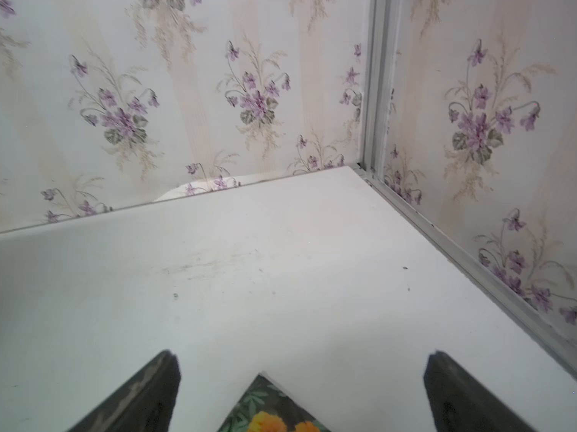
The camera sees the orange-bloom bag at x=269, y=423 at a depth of 7 inches.
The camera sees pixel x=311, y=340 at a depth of 9 inches.
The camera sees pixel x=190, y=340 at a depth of 9 inches.
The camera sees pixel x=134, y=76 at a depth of 16 inches.
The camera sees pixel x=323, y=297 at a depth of 10 inches.
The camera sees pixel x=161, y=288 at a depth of 11 inches.
